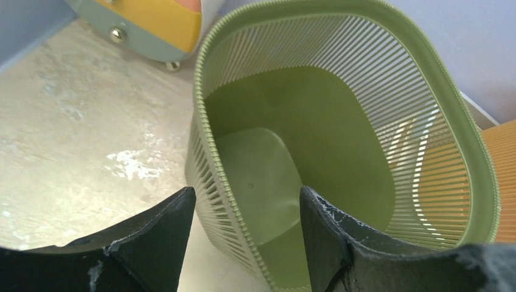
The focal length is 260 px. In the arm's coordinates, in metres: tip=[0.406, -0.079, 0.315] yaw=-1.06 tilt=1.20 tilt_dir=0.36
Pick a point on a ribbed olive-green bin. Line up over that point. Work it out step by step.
Ribbed olive-green bin: at (332, 114)
Going straight down, the gripper lands at: (183, 221)
Offset right in the image ≈ 0.170 m
Offset up in the image ≈ 0.142 m
Image right, in the arm's axes = (cos(yaw), sin(yaw)) = (cos(-1.06), sin(-1.06)) = (0.489, -0.872)
Image up, in the arm's axes = (-sin(yaw), cos(yaw)) = (0.872, 0.489)
Move = offset right · image right + offset up · image up = 0.170 · (0.489, -0.872) + 0.142 · (0.872, 0.489) = (0.207, -0.079) m
Target = tip + move = (0.406, -0.079) + (0.207, -0.079) = (0.613, -0.158) m
Distance to move = √(0.207² + (-0.079)²) = 0.222 m
Lined up to begin with (within 0.02 m)? 0.222 ≥ 0.02, so no
